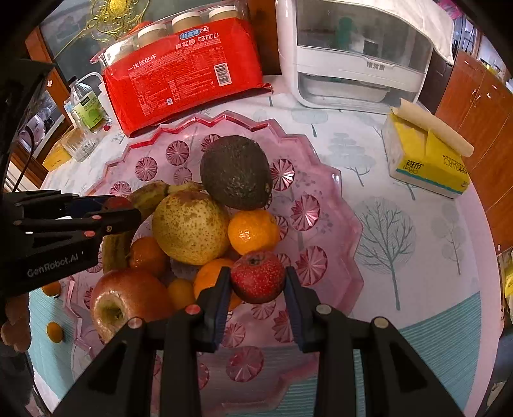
(1) To photograph it on a seamless paper sweep, which of the speckled pear or the small bright red fruit at 258,276 would need the longer sheet?
Solution: The speckled pear
(2) Suppose the lens faces south horizontally: is the pink scalloped fruit plate at 340,205 more to the east or west of the image centre?
Solution: West
(3) In a Cartesian frame with y pointing up over the image, would subtracting the y of the small bright red fruit at 258,276 from the y of the avocado give a negative or positive number?
Solution: Positive
(4) If y coordinates were measured upward from the bottom edge of the photo, which of the small bright red fruit at 258,276 or the avocado would have the smaller y?
Solution: The small bright red fruit
